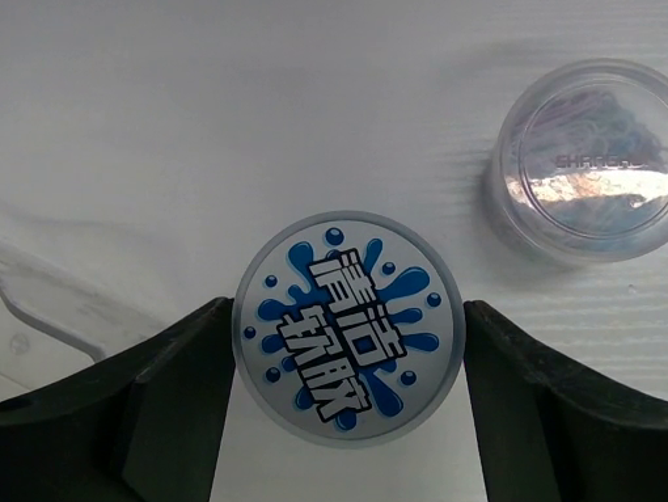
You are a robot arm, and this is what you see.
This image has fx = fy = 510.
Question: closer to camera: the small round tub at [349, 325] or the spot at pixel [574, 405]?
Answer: Pretty sure it's the spot at pixel [574, 405].

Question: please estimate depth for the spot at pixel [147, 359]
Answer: 10.0 centimeters.

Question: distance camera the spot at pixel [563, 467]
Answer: Estimated at 6.8 centimeters.

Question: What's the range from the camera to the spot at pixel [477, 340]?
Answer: Its depth is about 12.3 centimeters.

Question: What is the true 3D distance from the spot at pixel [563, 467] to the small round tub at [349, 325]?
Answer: The distance is about 7.2 centimeters.

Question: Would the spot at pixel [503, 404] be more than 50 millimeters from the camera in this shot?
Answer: yes

